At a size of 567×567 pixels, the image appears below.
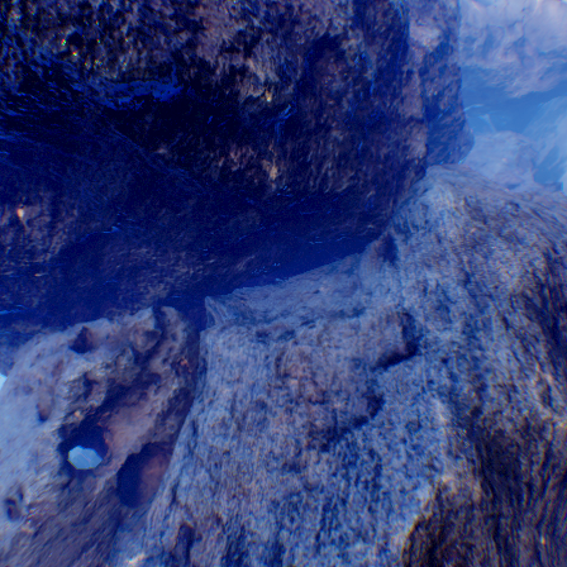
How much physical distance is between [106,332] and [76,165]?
6.72 ft

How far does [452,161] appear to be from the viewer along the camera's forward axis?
7736 millimetres

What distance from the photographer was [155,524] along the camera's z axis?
150 inches

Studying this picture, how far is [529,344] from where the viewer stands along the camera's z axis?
345 centimetres

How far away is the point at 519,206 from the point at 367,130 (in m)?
1.85

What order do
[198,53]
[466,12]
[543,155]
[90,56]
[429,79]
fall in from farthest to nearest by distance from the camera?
[543,155] → [466,12] → [429,79] → [198,53] → [90,56]

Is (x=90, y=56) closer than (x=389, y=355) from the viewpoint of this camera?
Yes

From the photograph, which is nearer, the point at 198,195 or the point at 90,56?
the point at 90,56

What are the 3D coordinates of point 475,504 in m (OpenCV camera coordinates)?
(1.22, 1.42, 2.82)

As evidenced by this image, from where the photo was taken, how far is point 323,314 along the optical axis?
4.67 meters

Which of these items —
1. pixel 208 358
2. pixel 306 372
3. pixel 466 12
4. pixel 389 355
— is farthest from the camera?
pixel 466 12

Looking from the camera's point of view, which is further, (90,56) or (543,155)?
(543,155)

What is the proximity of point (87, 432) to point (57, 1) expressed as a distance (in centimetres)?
432

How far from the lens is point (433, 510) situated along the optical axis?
2.67m

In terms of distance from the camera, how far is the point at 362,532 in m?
2.71

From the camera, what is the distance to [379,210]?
16.1 ft

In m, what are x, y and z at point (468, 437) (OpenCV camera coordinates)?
(1.28, 1.06, 3.02)

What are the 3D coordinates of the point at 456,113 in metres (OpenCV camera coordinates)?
(2.86, -2.86, 6.88)

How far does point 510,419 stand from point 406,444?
0.79m

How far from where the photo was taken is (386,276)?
14.7 ft

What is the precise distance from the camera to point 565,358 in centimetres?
354

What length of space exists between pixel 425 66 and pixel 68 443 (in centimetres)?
668

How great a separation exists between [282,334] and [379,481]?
1.94 m
